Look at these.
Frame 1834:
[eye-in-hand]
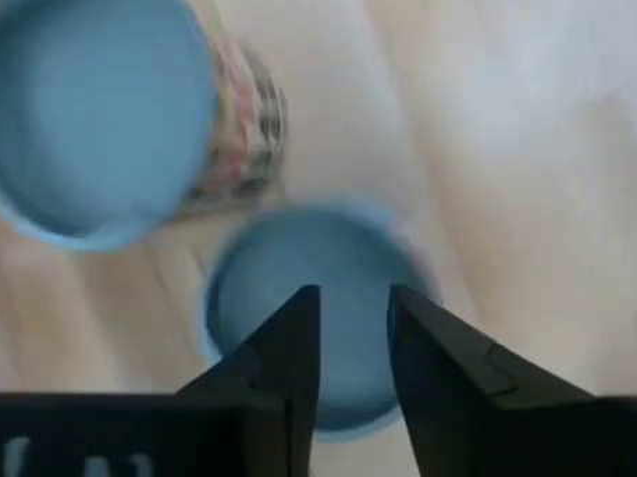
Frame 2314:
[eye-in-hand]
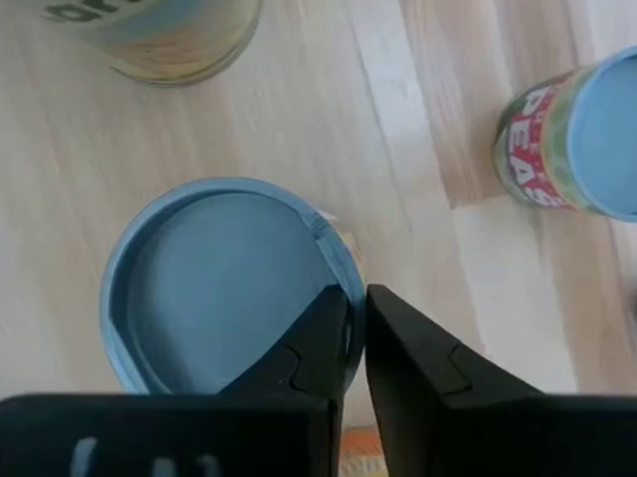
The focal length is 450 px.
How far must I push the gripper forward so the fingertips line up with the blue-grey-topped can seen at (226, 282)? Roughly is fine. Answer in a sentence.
The blue-grey-topped can seen at (226, 282) lies ahead of the gripper tips, along the gripper axis, by 12 millimetres.
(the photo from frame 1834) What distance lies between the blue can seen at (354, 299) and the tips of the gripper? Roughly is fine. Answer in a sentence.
The blue can seen at (354, 299) sits 39 millimetres from the gripper's fingertips.
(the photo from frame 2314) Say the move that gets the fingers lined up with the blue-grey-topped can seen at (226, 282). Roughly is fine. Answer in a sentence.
Lining up the fingers on the blue-grey-topped can seen at (226, 282) means moving them 34 millimetres to the left and 0 millimetres up.
